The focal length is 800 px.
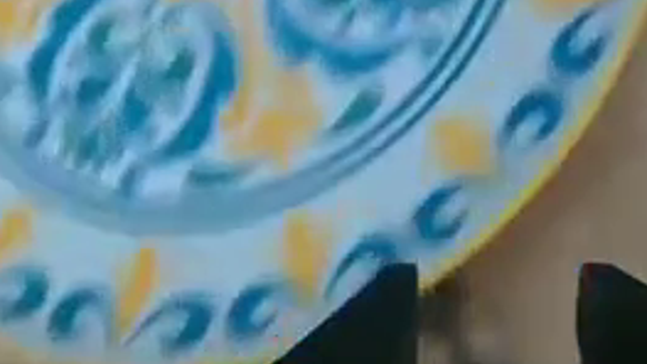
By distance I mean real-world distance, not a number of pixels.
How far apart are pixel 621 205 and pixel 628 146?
12 mm

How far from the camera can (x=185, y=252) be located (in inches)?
6.59

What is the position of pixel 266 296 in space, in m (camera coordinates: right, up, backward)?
(-0.010, -0.022, -0.157)

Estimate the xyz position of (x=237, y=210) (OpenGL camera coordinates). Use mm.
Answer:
(-17, -6, -166)

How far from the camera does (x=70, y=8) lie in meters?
0.196

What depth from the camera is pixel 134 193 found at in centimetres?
17.7

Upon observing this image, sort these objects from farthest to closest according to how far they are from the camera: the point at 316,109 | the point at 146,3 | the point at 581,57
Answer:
the point at 146,3 → the point at 316,109 → the point at 581,57

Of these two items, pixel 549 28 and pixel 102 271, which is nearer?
pixel 549 28

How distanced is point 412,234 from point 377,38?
0.141ft

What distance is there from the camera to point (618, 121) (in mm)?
152

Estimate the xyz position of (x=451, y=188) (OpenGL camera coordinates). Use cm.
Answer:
(2.4, -0.1, -14.8)

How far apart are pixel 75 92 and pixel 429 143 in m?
0.086

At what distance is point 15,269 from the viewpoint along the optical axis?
17.8 centimetres

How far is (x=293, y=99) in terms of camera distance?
169 millimetres

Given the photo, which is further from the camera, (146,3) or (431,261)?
(146,3)

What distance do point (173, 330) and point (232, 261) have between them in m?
0.017

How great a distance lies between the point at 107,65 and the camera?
188 millimetres

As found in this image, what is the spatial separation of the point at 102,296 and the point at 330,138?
2.22 inches

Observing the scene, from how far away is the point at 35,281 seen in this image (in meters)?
0.175

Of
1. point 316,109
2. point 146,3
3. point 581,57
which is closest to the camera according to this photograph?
point 581,57

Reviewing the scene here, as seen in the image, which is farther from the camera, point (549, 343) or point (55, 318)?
point (55, 318)

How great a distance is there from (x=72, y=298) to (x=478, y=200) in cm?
8.6

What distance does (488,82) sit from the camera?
151 millimetres
